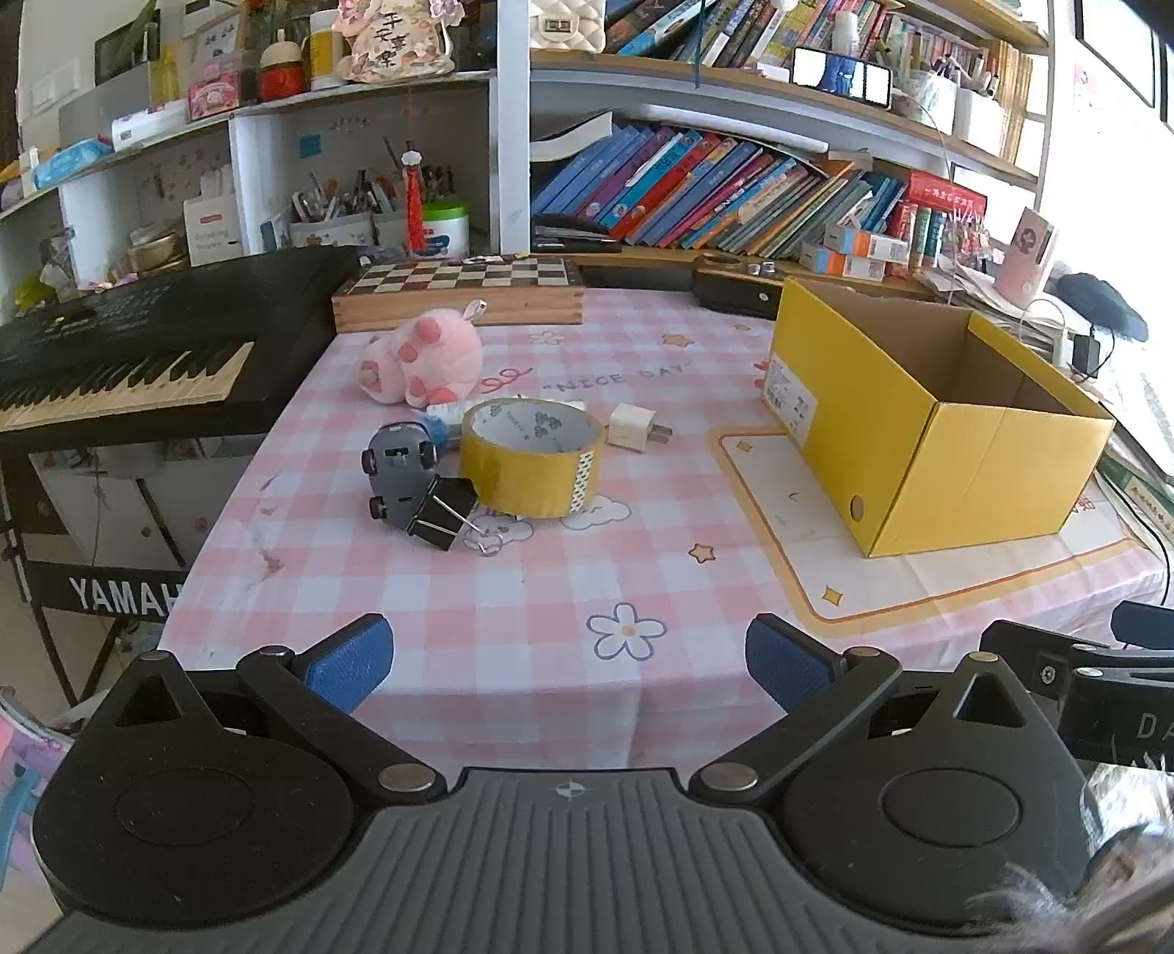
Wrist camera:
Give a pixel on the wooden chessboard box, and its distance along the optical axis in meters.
x=458, y=290, 0.567 m
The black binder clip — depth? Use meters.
0.306
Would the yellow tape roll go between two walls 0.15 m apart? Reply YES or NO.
YES
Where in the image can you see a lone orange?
lone orange not visible
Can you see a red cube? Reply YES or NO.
NO
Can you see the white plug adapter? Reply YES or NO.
YES
